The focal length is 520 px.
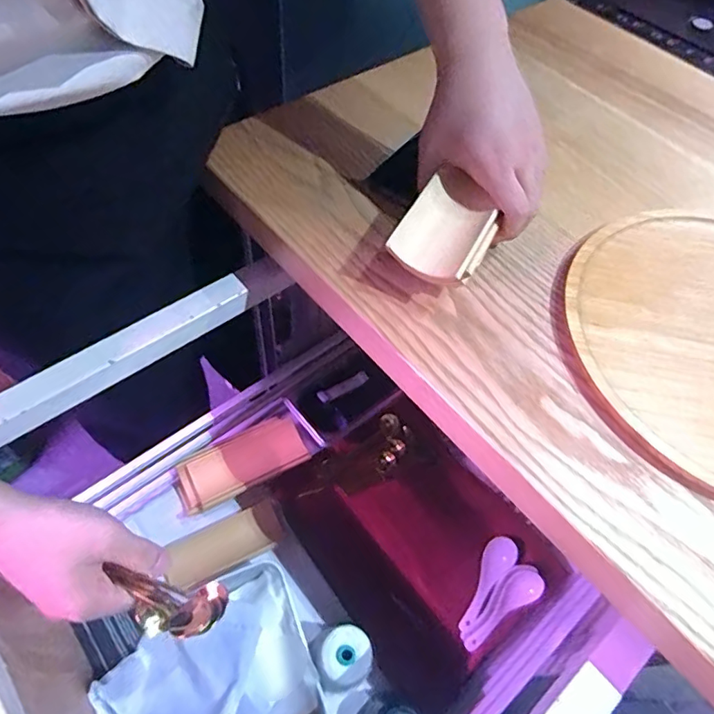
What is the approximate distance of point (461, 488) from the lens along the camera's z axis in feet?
2.542

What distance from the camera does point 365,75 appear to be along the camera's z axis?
0.603 metres

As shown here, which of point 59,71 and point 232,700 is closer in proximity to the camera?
point 59,71

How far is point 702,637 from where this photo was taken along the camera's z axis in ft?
1.025

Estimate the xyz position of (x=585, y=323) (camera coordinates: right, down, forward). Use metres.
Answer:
(0.188, -0.028, 0.430)

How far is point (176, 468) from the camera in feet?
2.399

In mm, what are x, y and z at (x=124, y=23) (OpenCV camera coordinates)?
(-122, -176, 276)

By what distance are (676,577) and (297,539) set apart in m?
0.493

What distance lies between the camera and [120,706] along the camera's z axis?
0.557m

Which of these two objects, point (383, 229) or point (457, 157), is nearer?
point (457, 157)

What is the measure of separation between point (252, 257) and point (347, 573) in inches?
16.91

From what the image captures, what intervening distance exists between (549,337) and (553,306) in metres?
0.033

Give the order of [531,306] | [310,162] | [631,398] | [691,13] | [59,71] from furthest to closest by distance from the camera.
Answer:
1. [691,13]
2. [310,162]
3. [531,306]
4. [631,398]
5. [59,71]

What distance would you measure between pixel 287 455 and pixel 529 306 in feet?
1.408

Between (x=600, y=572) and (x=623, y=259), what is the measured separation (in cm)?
27.3

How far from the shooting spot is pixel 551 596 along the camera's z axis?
71.7 centimetres

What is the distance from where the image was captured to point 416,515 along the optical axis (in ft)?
2.471

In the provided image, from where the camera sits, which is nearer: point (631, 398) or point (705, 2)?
point (631, 398)

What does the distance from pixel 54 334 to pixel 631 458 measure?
500 mm

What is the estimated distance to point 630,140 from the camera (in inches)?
22.98

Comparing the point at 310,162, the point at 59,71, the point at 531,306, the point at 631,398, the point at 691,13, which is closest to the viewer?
the point at 59,71

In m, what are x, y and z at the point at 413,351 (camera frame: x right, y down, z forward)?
(0.044, -0.005, 0.412)

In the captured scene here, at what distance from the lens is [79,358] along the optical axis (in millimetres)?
462
